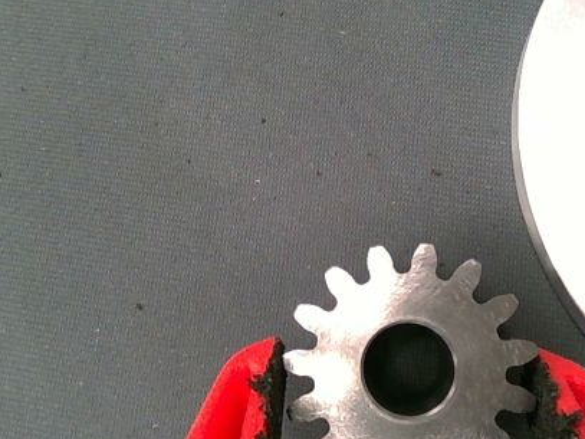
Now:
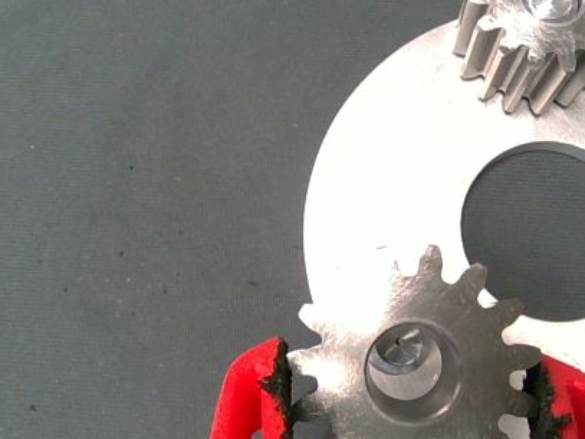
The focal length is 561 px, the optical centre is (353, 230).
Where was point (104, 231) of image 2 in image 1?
[242, 90]
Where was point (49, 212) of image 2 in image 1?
[172, 61]
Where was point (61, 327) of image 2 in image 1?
[179, 208]
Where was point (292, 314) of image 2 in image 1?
[487, 217]
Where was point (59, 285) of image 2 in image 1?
[180, 155]
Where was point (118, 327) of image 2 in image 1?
[254, 214]
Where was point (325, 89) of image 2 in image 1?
out of view
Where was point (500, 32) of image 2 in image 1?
out of view
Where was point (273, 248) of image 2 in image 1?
[465, 130]
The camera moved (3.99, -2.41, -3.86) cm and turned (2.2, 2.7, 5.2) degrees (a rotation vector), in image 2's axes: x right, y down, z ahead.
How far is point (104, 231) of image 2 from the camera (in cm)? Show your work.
Match in image 1: (242, 90)
Lens distortion: small
Corrected for the turn = (242, 90) rotated by (-2.2, -2.7, -5.2) degrees = (204, 123)
Parallax in y = 123 − 231 = -108 px
Pixels from centre = 123 − 230 = -107 px
Depth = (focal length × move down − pixels from centre × move ahead) ÷ parallax = (561 × (-2.41) − (-107) × (-3.86)) ÷ (-108) = (-1352.01 − 413.02) ÷ (-108) = -1765.03 ÷ (-108) = 16.3 cm
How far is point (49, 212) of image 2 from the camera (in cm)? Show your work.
Match in image 1: (172, 61)
Lens distortion: small
Corrected for the turn = (172, 61) rotated by (-2.2, -2.7, -5.2) degrees = (131, 100)
Parallax in y = 100 − 212 = -112 px
Pixels from centre = 100 − 230 = -130 px
Depth = (focal length × move down − pixels from centre × move ahead) ÷ parallax = (561 × (-2.41) − (-130) × (-3.86)) ÷ (-112) = (-1352.01 − 501.8) ÷ (-112) = -1853.81 ÷ (-112) = 16.6 cm
